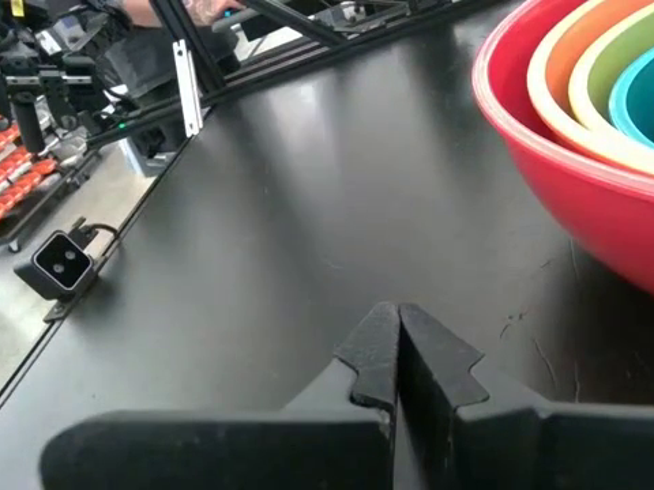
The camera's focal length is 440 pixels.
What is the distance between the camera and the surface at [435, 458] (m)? 0.070 metres.
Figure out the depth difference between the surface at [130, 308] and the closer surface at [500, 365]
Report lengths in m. 0.168 metres.
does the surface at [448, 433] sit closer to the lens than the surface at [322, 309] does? Yes.
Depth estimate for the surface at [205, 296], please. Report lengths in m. 0.346 metres.
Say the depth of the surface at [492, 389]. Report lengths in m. 0.062 metres.
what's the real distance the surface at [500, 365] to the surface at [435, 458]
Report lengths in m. 0.155 metres.
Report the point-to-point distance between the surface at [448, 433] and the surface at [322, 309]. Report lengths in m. 0.224 metres.
